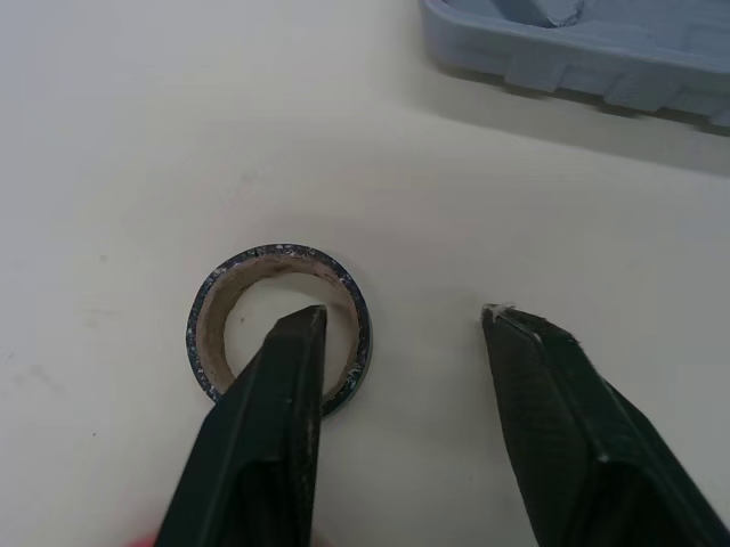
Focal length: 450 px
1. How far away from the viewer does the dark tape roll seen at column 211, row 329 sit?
10.6 centimetres.
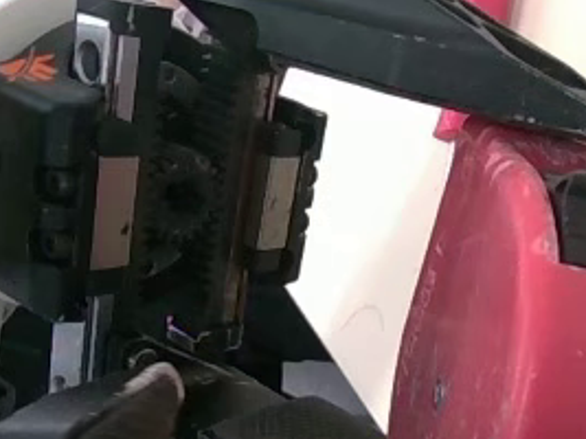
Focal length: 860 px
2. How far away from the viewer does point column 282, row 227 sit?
16.2 centimetres.
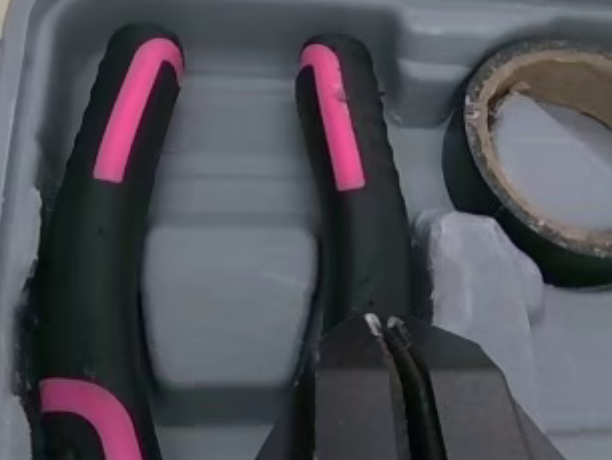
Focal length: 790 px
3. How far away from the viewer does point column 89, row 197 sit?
11.1 centimetres.
